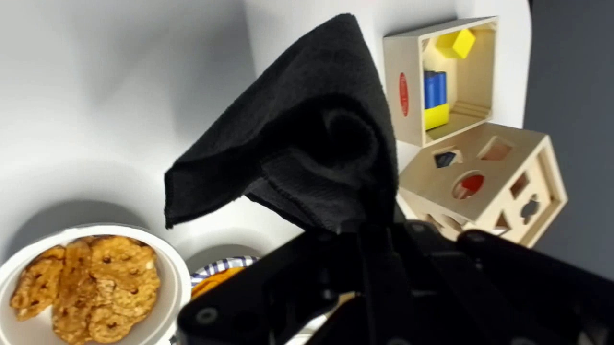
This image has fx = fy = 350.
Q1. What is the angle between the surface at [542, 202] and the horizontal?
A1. 2 deg

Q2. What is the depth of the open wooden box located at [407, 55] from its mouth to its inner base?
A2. 5.6cm

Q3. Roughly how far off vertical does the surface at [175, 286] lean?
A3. 31 deg

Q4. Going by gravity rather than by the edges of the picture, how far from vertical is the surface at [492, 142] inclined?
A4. 1 deg

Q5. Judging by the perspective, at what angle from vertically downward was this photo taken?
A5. 34 deg

